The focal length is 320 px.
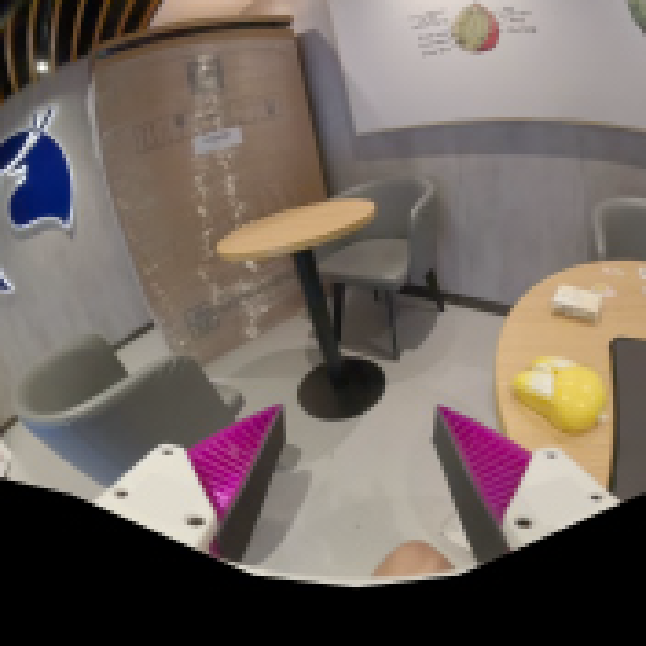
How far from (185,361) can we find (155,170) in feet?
3.82

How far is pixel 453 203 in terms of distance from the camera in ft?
4.72

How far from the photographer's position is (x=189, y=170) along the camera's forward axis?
1399mm

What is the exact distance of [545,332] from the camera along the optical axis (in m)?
0.30

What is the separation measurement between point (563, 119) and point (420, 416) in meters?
1.36

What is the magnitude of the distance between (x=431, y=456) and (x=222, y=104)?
6.195 feet

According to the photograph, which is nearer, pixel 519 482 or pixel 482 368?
pixel 519 482

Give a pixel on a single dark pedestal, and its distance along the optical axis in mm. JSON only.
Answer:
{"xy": [324, 313], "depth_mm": 1226}

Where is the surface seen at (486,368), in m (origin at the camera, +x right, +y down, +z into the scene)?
(0.712, 0.215, 1.280)

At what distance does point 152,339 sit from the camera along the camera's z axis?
246.2 cm

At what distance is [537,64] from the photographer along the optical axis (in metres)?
0.72

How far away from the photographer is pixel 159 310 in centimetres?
157.8

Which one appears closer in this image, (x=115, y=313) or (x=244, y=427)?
(x=244, y=427)

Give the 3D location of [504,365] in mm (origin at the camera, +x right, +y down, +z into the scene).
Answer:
(182, 46, 287)

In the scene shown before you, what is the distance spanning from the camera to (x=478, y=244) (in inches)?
57.20

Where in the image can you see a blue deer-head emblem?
(49, 185)

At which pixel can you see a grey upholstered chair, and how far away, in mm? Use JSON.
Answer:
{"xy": [383, 225], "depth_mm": 1693}

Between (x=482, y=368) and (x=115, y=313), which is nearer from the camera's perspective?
(x=482, y=368)

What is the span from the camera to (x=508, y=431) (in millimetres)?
223

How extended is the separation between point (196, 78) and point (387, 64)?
0.99 meters

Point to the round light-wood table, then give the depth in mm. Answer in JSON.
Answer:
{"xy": [552, 346], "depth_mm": 281}
